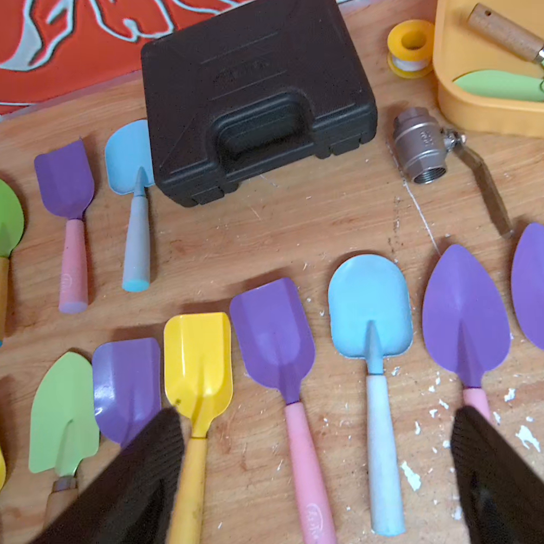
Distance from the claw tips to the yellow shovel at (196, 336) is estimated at 11.1 in.
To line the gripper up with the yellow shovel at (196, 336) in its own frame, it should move 4.4 in to the left and 6.4 in down.
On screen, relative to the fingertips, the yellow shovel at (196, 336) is higher.
